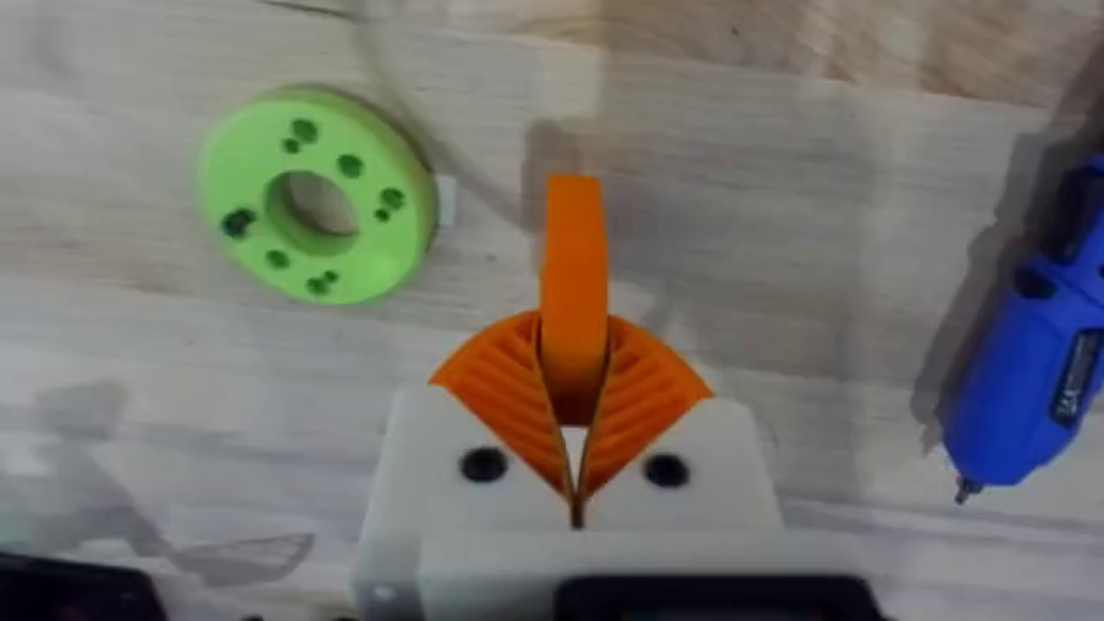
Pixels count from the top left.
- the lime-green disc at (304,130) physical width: 3.4 inches
